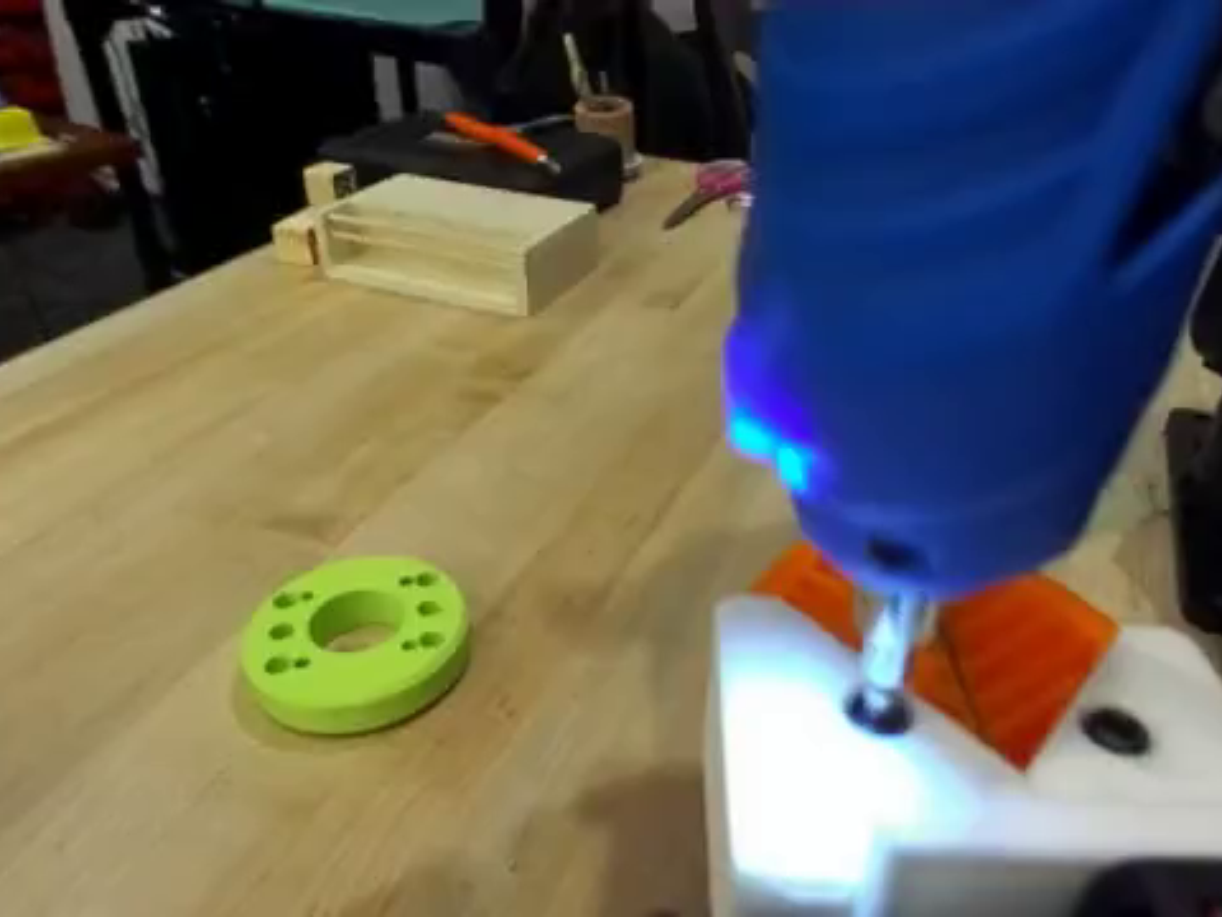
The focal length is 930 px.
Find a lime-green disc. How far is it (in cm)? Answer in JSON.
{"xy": [337, 691], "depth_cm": 34.5}
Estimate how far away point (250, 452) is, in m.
0.517
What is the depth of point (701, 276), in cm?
74.5
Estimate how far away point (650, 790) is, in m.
0.336
